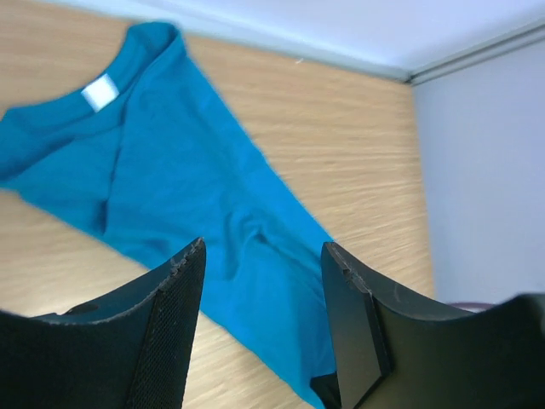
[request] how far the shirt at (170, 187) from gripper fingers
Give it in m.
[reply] 0.238
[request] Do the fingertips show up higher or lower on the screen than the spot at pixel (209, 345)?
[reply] Higher.
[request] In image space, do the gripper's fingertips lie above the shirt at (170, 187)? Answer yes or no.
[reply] No.
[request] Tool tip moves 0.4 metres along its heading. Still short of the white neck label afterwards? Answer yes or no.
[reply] No.
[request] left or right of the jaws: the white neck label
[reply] left
